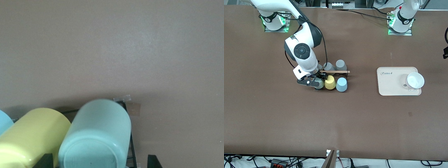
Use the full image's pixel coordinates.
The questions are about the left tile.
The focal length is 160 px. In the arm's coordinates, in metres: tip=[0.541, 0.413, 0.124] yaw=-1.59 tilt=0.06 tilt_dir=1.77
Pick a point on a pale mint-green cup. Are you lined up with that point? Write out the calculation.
Pale mint-green cup: at (97, 141)
Spot straight below the gripper: (102, 158)
Offset right in the picture ≈ -0.001 m
Offset up in the picture ≈ 0.026 m
Picture right, in the arm's axes = (cos(yaw), sin(yaw)) = (cos(-1.59), sin(-1.59)) = (-0.019, -1.000)
Picture up, in the arm's axes = (-sin(yaw), cos(yaw)) = (1.000, -0.019)
Move = offset right × picture right + offset up × picture up = -0.001 × (-0.019, -1.000) + 0.026 × (1.000, -0.019) = (0.026, 0.001) m
New position = tip + move = (0.541, 0.413) + (0.026, 0.001) = (0.567, 0.414) m
Distance to move = √(0.026² + 0.001²) = 0.026 m
Lined up (within 0.02 m)? 0.026 ≥ 0.02, so no
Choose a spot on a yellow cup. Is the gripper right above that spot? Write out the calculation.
Yellow cup: at (25, 142)
Spot straight below the gripper: (102, 158)
Offset right in the picture ≈ -0.068 m
Offset up in the picture ≈ 0.024 m
Picture right, in the arm's axes = (cos(yaw), sin(yaw)) = (cos(-1.59), sin(-1.59)) = (-0.019, -1.000)
Picture up, in the arm's axes = (-sin(yaw), cos(yaw)) = (1.000, -0.019)
Move = offset right × picture right + offset up × picture up = -0.068 × (-0.019, -1.000) + 0.024 × (1.000, -0.019) = (0.025, 0.068) m
New position = tip + move = (0.541, 0.413) + (0.025, 0.068) = (0.566, 0.481) m
Distance to move = √(0.025² + 0.068²) = 0.072 m
Lined up (within 0.02 m)? 0.072 ≥ 0.02, so no
